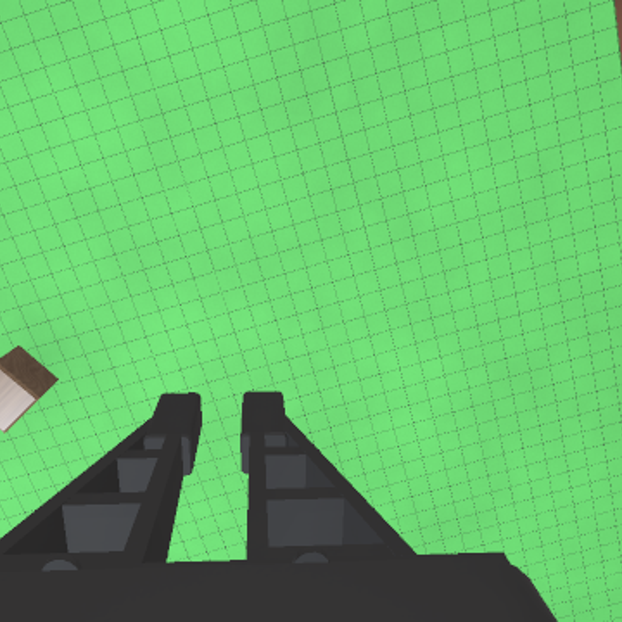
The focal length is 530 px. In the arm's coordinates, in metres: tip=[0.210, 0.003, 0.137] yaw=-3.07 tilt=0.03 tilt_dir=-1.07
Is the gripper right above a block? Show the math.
Block: pixel (9, 387)
Spot straight below the gripper: (238, 313)
Error right in the picture ~ -0.097 m
Error up in the picture ~ -0.026 m
Picture right, in the arm's axes = (cos(yaw), sin(yaw)) = (cos(-3.07), sin(-3.07)) = (-0.997, -0.072)
Picture up, in the arm's axes = (-sin(yaw), cos(yaw)) = (0.072, -0.997)
Move = error right * picture right + error up * picture up = -0.097 * (-0.997, -0.072) + (-0.026) * (0.072, -0.997) = (0.095, 0.033) m
Target = tip + move = (0.210, 0.003) + (0.095, 0.033) = (0.305, 0.036) m
Distance to move = sqrt(0.095**2 + 0.033**2) = 0.101 m
Lined up (within 0.02 m)? 0.101 >= 0.02, so no
